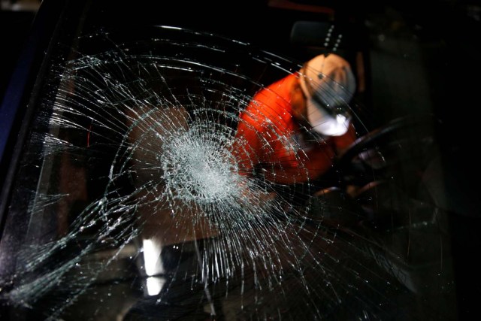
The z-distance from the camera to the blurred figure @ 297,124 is 1760 mm.
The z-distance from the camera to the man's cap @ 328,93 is 1834 mm.
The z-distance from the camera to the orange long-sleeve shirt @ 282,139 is 1743 mm.
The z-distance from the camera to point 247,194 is 1678 mm.
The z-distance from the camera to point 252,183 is 1685 mm.
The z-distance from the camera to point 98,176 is 1525 mm.
